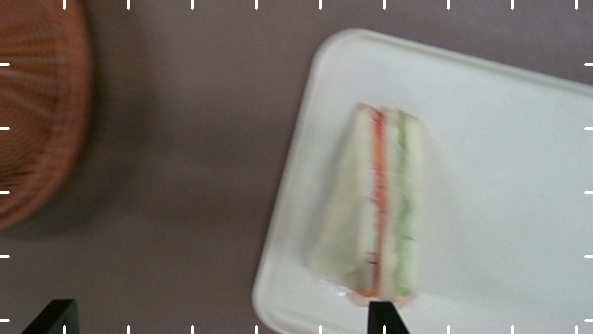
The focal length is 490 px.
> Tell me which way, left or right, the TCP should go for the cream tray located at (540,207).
right
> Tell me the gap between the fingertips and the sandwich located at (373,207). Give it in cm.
25.5
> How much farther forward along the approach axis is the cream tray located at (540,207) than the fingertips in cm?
20.9
